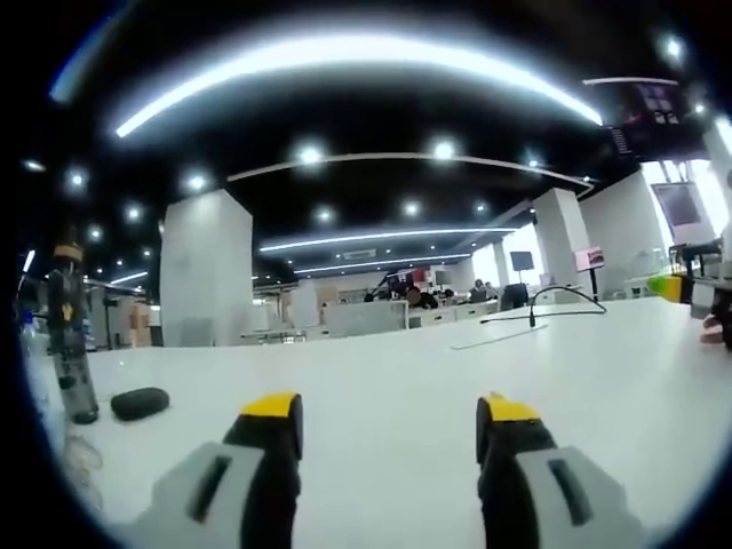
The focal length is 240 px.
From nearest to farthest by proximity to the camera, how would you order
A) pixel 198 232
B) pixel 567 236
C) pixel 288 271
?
pixel 198 232 → pixel 567 236 → pixel 288 271

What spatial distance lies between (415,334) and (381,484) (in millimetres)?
792

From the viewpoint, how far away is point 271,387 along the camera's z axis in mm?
367

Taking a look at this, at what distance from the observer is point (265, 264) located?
5.323 metres

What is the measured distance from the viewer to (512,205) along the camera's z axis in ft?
15.230

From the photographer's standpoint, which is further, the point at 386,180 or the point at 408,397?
the point at 386,180

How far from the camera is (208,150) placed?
2014 mm

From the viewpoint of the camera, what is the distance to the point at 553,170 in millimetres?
3045

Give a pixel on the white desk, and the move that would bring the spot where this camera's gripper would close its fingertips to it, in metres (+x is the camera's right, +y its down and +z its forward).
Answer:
(378, 366), offset (-0.012, 0.124, 0.351)

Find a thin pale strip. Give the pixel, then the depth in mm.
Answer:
[496,340], 530 mm

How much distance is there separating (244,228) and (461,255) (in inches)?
194.17

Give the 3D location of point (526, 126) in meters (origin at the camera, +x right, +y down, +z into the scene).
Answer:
(1.836, -2.018, 2.241)

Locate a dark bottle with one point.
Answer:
(69,332)

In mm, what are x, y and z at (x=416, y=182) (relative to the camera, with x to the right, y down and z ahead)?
(526, -1651, 3750)

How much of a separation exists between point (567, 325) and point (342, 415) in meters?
0.581

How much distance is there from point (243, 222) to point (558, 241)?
16.807 feet

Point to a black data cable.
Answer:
(569, 301)

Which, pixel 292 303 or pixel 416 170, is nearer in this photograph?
pixel 292 303

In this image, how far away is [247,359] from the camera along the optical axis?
646 millimetres

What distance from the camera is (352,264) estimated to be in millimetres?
5554

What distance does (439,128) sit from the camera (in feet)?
8.023
